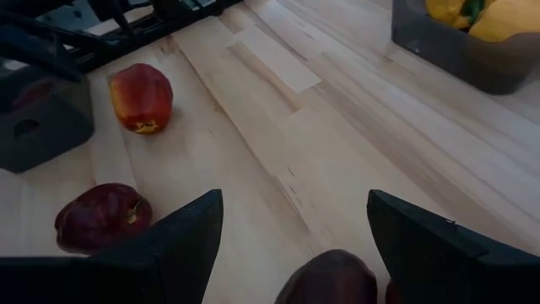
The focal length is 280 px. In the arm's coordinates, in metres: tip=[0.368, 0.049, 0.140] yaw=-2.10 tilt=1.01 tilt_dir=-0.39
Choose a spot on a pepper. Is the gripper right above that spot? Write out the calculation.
Pepper: pixel (510, 17)
Where the gripper would land: (318, 265)
Gap right in the image ≈ 0.214 m
Gap up in the image ≈ 0.222 m
Image right, in the arm's axes = (cos(yaw), sin(yaw)) = (cos(-2.10), sin(-2.10)) = (-0.505, -0.863)
Image up, in the arm's axes = (-sin(yaw), cos(yaw)) = (0.863, -0.505)
Move = gap right * image right + gap up * image up = 0.214 * (-0.505, -0.863) + 0.222 * (0.863, -0.505) = (0.084, -0.297) m
Target = tip + move = (0.368, 0.049) + (0.084, -0.297) = (0.452, -0.248) m
Distance to move = sqrt(0.084^2 + (-0.297)^2) = 0.309 m
Lined up (within 0.02 m)? 0.309 >= 0.02, so no
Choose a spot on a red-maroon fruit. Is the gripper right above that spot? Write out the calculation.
Red-maroon fruit: pixel (107, 214)
Where the gripper would land: (318, 265)
Gap right in the image ≈ -0.181 m
Gap up in the image ≈ 0.050 m
Image right, in the arm's axes = (cos(yaw), sin(yaw)) = (cos(-2.10), sin(-2.10)) = (-0.505, -0.863)
Image up, in the arm's axes = (-sin(yaw), cos(yaw)) = (0.863, -0.505)
Move = gap right * image right + gap up * image up = -0.181 * (-0.505, -0.863) + 0.050 * (0.863, -0.505) = (0.135, 0.131) m
Target = tip + move = (0.368, 0.049) + (0.135, 0.131) = (0.503, 0.180) m
Distance to move = sqrt(0.135^2 + 0.131^2) = 0.188 m
Lined up (within 0.02 m)? 0.188 >= 0.02, so no
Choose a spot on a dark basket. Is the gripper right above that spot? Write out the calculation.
Dark basket: pixel (494, 66)
Where the gripper would land: (318, 265)
Gap right in the image ≈ 0.203 m
Gap up in the image ≈ 0.199 m
Image right, in the arm's axes = (cos(yaw), sin(yaw)) = (cos(-2.10), sin(-2.10)) = (-0.505, -0.863)
Image up, in the arm's axes = (-sin(yaw), cos(yaw)) = (0.863, -0.505)
Move = gap right * image right + gap up * image up = 0.203 * (-0.505, -0.863) + 0.199 * (0.863, -0.505) = (0.069, -0.276) m
Target = tip + move = (0.368, 0.049) + (0.069, -0.276) = (0.437, -0.227) m
Distance to move = sqrt(0.069^2 + (-0.276)^2) = 0.284 m
Lined up (within 0.02 m)? 0.284 >= 0.02, so no
